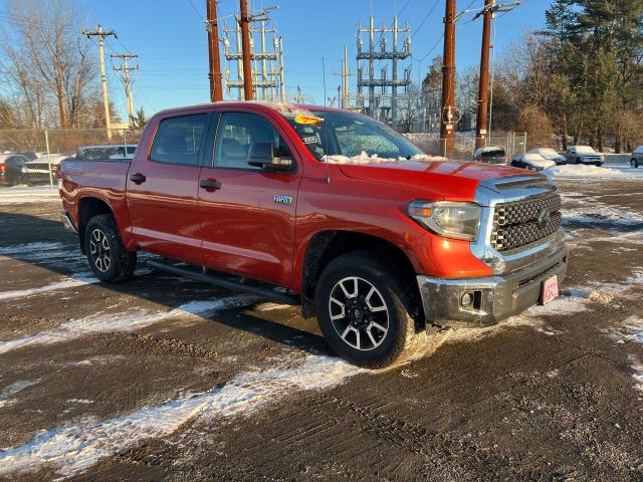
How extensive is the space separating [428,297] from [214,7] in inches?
732

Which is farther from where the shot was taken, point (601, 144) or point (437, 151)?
point (601, 144)

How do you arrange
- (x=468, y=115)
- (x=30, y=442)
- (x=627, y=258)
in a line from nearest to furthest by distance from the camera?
(x=30, y=442), (x=627, y=258), (x=468, y=115)

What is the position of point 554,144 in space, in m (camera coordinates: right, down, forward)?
(23.91, -9.97, 51.09)

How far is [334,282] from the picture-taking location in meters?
3.66

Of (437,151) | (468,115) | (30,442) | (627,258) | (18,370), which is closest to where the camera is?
(30,442)

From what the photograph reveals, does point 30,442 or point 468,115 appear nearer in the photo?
point 30,442

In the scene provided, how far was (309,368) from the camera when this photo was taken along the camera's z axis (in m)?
3.68

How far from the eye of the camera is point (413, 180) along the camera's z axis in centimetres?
338

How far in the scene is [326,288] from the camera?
3713mm

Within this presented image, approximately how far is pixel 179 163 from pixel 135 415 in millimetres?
2602

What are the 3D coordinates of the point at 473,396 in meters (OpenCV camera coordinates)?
(1.00, 1.02, 3.26)

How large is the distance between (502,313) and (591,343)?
131cm

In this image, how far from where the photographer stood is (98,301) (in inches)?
211

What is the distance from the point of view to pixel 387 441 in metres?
2.78

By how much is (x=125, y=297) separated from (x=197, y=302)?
891 millimetres

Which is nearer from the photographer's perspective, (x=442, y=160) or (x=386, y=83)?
(x=442, y=160)

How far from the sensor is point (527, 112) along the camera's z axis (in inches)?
1822

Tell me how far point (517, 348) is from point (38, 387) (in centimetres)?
358

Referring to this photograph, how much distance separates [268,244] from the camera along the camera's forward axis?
4.09m

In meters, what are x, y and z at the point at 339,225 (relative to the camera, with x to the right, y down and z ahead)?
(0.13, -0.11, 3.57)

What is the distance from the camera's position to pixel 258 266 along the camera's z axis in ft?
13.8

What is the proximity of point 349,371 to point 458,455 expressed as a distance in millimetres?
1133
